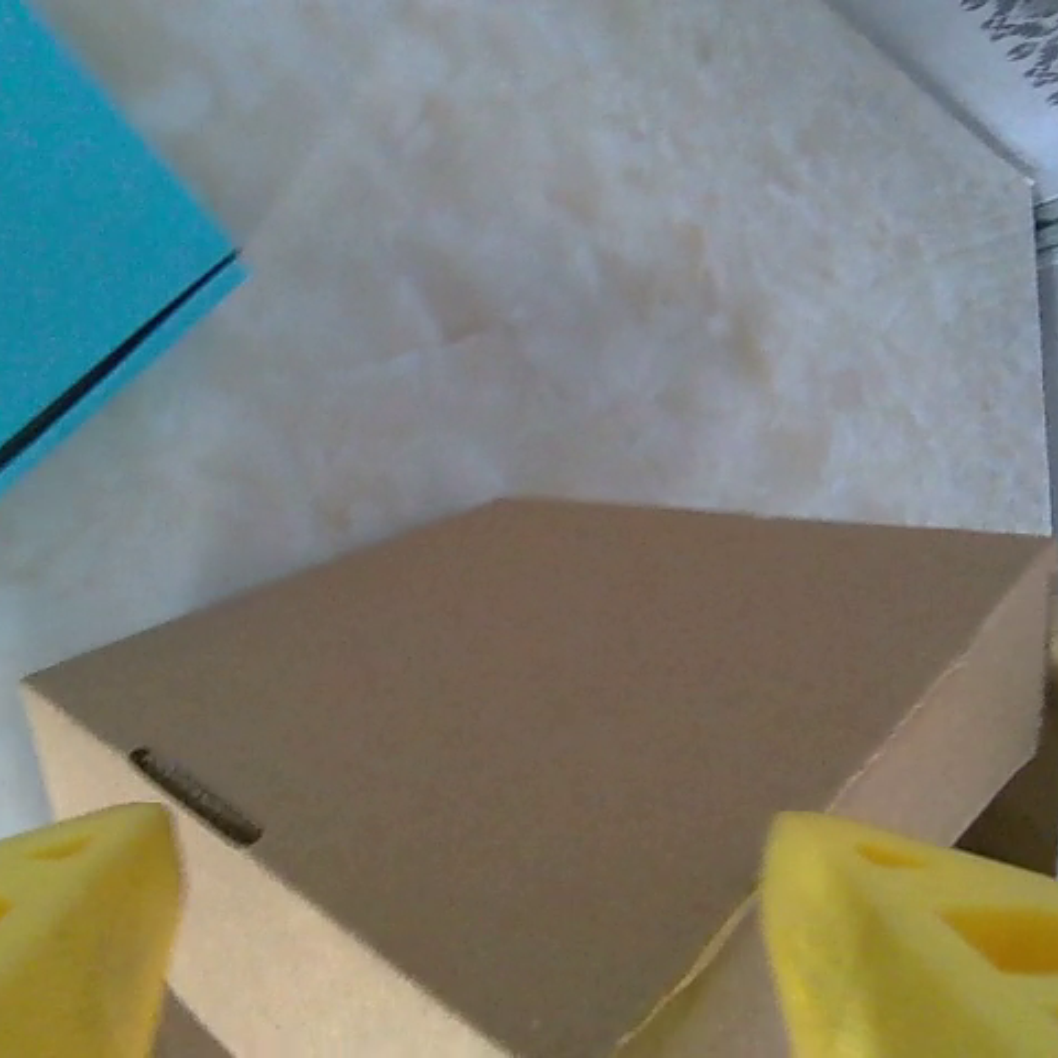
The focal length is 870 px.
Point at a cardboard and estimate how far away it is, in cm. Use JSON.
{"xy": [514, 732], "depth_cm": 14.1}
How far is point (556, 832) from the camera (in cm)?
11.6
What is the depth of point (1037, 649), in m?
0.17
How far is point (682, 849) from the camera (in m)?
0.11
